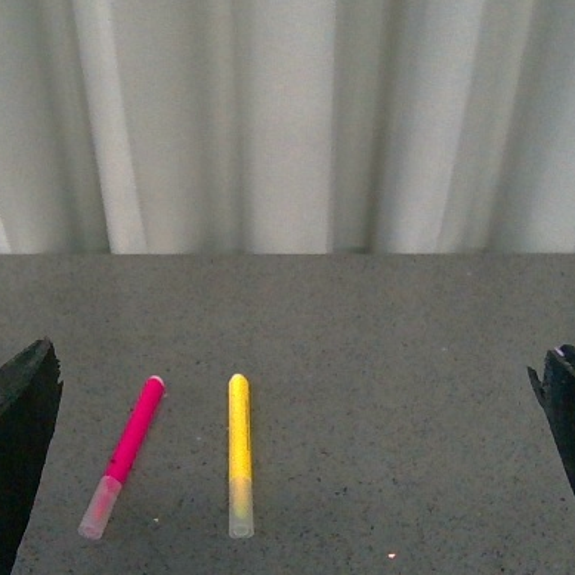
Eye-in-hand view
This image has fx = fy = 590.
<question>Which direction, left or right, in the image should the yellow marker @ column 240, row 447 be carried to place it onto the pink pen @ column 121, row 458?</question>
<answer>left</answer>
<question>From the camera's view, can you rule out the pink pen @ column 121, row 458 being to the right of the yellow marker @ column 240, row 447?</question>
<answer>yes</answer>
